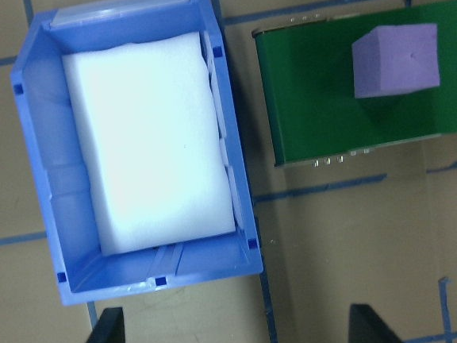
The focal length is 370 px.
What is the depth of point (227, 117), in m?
0.341
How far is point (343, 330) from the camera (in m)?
0.500
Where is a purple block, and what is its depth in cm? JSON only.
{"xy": [396, 56], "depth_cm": 35.4}
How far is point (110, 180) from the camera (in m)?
0.450
